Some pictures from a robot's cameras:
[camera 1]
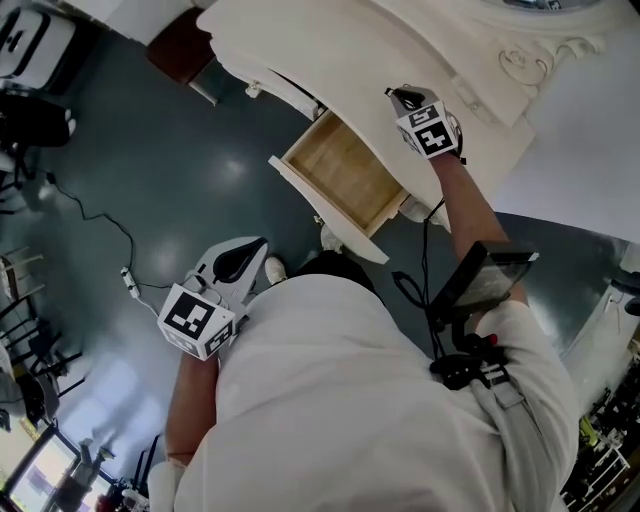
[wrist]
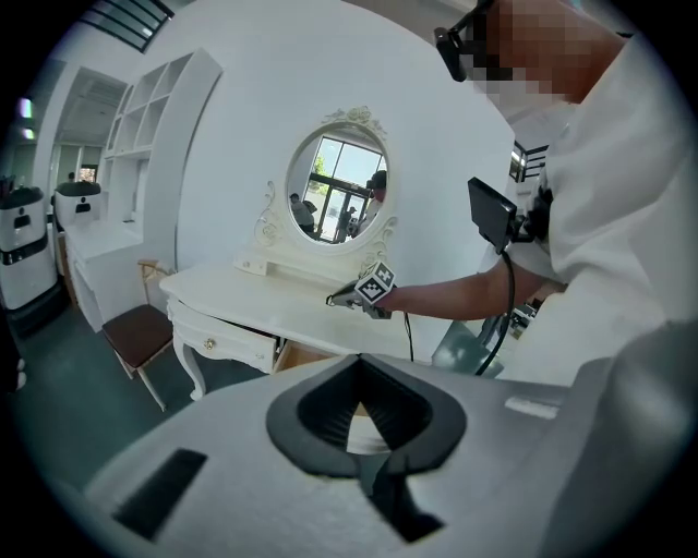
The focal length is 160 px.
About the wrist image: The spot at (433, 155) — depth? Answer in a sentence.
Its depth is about 65.2 centimetres.
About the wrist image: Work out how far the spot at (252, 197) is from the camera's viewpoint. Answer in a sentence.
It's 69.0 centimetres away.
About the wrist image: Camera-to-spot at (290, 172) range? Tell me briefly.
Close to 67.2 centimetres.
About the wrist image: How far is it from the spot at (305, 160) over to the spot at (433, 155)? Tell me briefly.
Somewhere around 62.1 centimetres.
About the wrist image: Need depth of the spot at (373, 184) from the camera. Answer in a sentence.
It's about 72.0 centimetres away.
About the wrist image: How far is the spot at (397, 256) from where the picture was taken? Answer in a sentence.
That's 81.8 centimetres.
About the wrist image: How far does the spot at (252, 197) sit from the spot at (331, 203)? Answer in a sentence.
My estimate is 39.5 centimetres.
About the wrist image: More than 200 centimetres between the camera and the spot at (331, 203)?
no
